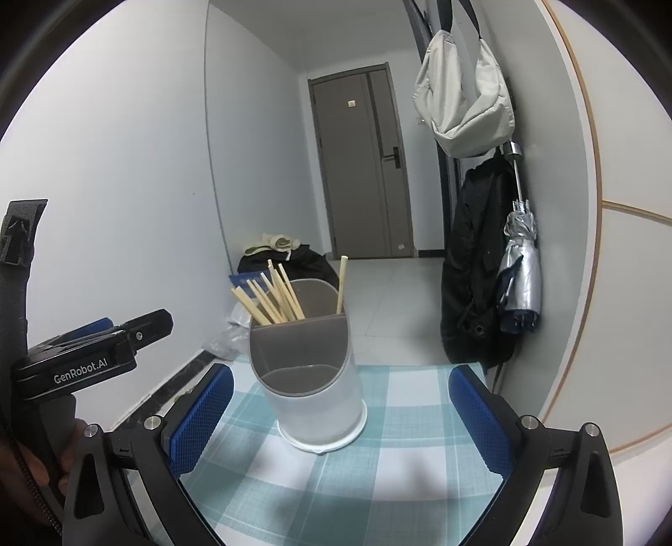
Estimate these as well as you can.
1. What depth does the camera see the surface at (380, 164) at (inches)?
about 88.7 in
2. need distance the surface at (386, 126) to the chopstick holder @ (311, 391)
In inches, please.
about 99.0 in
3. Kindly provide the distance between the surface at (351, 151) and the surface at (451, 490). In inches, please.
about 103.5 in
